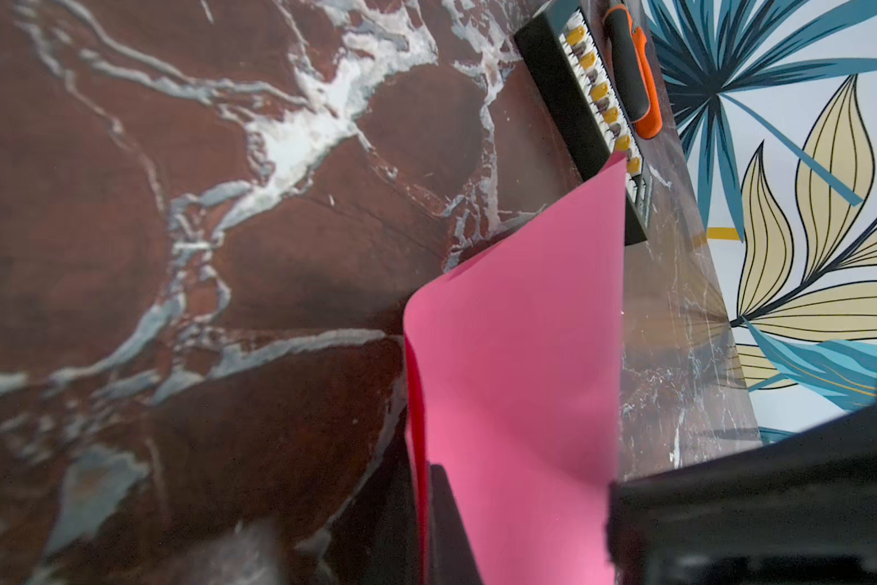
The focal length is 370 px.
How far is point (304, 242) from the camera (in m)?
0.093
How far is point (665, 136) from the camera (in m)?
0.428
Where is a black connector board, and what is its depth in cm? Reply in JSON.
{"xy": [557, 40], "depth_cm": 19.2}
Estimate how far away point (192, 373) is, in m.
0.072
